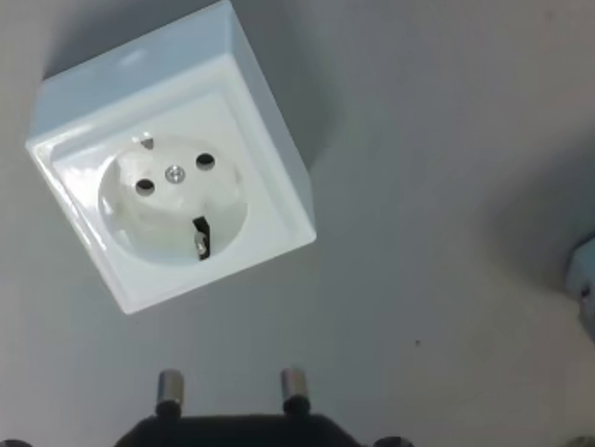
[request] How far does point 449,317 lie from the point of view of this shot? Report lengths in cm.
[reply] roughly 36.5 centimetres
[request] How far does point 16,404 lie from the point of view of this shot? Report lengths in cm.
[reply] roughly 36.6 centimetres
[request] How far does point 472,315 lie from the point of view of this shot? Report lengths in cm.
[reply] roughly 36.5 centimetres
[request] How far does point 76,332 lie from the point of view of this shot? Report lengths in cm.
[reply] roughly 35.4 centimetres
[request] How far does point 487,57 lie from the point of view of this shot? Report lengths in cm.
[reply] roughly 32.1 centimetres
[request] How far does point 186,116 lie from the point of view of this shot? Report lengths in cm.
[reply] roughly 26.8 centimetres
